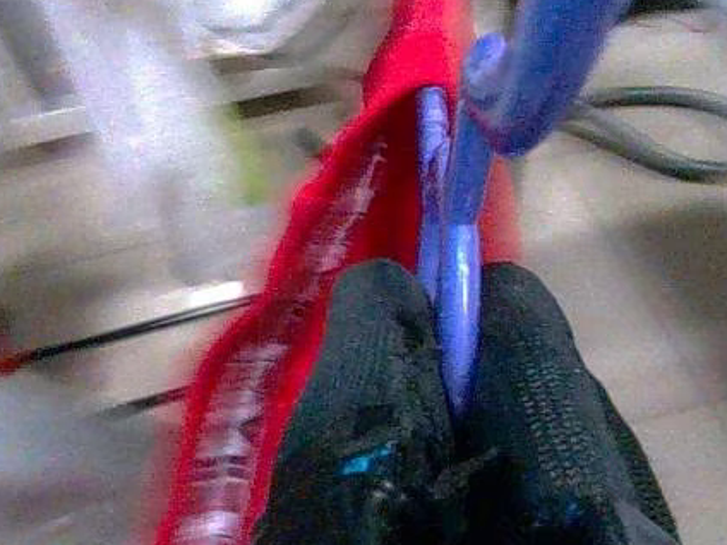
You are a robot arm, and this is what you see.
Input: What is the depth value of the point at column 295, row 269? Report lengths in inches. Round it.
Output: About 5 in
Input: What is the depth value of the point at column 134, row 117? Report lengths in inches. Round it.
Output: About 25 in
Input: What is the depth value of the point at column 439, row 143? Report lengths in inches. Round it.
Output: About 4 in
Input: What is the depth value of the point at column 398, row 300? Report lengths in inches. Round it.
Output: About 3 in
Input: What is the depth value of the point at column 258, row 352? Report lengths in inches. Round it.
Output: About 6 in
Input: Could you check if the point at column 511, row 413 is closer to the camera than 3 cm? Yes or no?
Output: No
